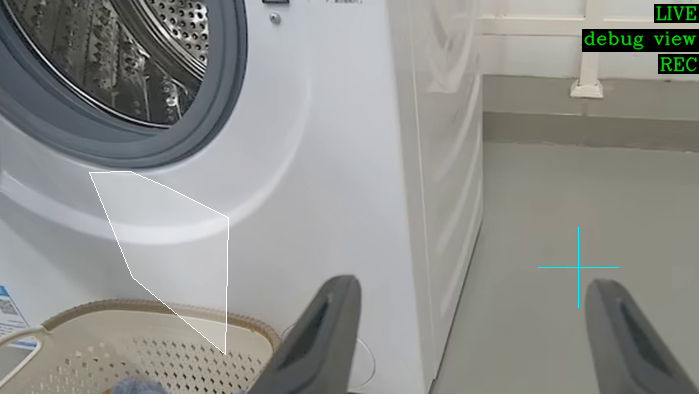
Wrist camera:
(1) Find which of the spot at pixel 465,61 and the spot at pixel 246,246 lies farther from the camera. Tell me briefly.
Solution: Looks like the spot at pixel 465,61.
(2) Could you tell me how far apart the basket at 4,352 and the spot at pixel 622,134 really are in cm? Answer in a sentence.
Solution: That's roughly 101.4 cm.
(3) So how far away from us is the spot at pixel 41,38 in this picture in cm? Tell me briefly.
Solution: About 59.1 cm from the camera.
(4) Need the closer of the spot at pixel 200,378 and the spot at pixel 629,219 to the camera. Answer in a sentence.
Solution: It looks like the spot at pixel 200,378 is nearer.
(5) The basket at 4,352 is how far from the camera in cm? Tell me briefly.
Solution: 59.9 cm, roughly.
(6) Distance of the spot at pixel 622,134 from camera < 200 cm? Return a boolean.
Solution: true
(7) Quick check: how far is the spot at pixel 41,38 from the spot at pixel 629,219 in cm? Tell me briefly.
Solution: Approximately 80.0 cm.
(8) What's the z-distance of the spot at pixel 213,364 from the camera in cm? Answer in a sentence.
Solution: I'd say 63.6 cm.
